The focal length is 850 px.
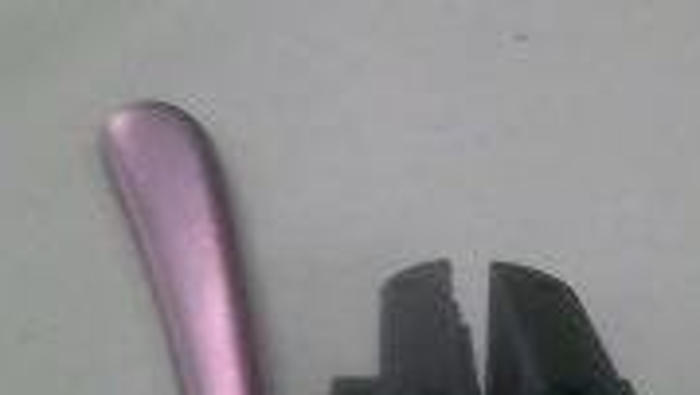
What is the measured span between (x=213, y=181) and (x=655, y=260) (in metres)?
0.080

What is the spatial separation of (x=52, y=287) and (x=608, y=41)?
117mm

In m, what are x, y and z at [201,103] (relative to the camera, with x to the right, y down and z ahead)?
(-0.027, -0.017, 0.161)

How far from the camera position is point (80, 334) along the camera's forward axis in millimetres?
137

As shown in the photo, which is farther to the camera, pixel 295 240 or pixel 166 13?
pixel 166 13

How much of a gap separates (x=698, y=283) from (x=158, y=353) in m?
0.094

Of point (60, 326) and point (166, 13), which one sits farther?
point (166, 13)

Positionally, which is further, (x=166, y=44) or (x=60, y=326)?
(x=166, y=44)

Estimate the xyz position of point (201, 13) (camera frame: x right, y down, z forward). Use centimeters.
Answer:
(-2.9, -3.6, 17.2)

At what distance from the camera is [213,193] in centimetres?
15.1

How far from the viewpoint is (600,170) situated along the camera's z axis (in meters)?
0.158

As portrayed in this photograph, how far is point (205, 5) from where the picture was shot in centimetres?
17.3

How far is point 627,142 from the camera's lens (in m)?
0.162

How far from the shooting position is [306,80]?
165 millimetres

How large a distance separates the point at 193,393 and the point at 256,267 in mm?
24

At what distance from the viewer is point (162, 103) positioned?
160 mm

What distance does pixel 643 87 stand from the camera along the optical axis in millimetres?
169

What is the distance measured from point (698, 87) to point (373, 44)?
6.6 cm

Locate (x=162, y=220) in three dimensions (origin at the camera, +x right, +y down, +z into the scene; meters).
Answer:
(-0.032, 0.004, 0.148)

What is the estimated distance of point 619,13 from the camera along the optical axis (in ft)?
0.587
